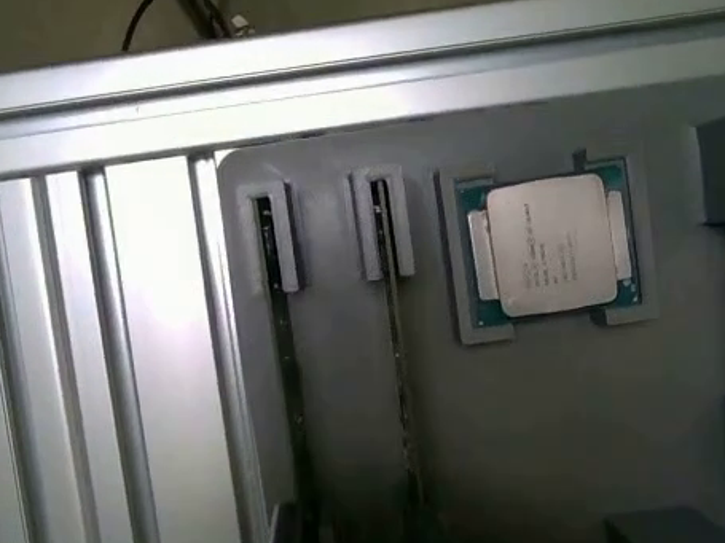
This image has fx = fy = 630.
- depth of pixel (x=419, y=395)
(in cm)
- 21.7 cm
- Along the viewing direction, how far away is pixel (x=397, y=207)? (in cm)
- 19.2 cm
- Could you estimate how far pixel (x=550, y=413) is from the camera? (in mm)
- 220 mm
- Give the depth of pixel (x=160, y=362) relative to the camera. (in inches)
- 8.5 in
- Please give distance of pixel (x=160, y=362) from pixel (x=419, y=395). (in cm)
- 9.2 cm
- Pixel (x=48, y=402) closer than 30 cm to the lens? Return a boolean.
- True
